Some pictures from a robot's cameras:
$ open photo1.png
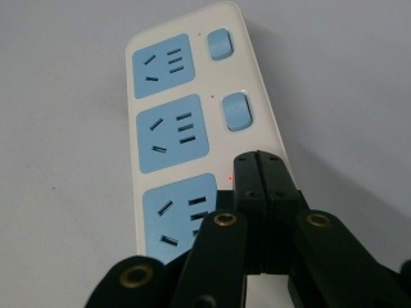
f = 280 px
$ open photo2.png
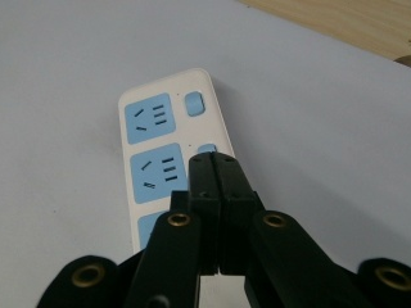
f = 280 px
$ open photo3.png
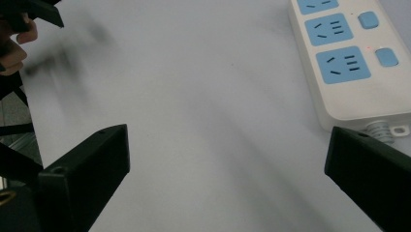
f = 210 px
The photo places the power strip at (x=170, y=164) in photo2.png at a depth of 7 inches.
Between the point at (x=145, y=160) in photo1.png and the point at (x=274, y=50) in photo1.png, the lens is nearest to the point at (x=145, y=160) in photo1.png.
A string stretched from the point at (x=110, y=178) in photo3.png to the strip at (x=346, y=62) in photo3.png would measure 8 inches.
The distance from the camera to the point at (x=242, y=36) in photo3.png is 10 inches.
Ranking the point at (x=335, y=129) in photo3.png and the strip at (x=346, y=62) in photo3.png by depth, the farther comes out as the strip at (x=346, y=62) in photo3.png.
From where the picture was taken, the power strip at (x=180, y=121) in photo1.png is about 5 inches away.
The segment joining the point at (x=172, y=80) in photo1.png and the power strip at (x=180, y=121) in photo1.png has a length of 1 inch.
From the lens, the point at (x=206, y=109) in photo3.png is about 9 inches away.
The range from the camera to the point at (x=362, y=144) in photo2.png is 7 inches.
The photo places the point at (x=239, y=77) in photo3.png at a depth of 9 inches.
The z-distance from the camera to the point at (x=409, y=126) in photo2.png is 7 inches.
